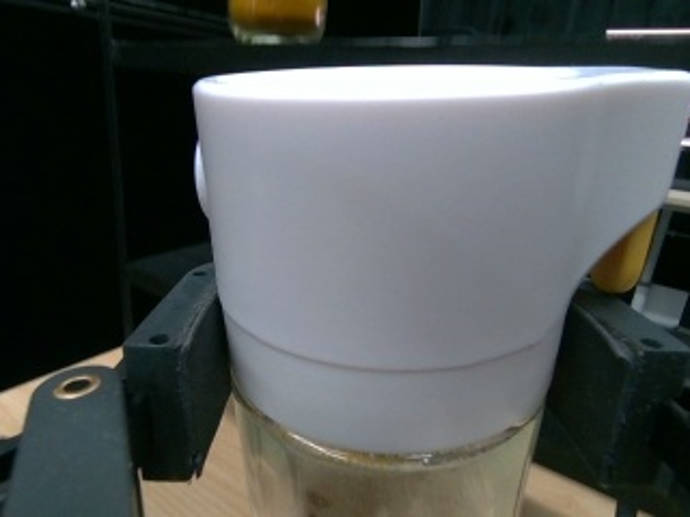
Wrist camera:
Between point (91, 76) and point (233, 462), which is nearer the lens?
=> point (233, 462)
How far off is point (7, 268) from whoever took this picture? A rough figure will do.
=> 88cm
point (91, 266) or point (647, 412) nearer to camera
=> point (647, 412)
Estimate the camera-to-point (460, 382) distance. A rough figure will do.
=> 6cm
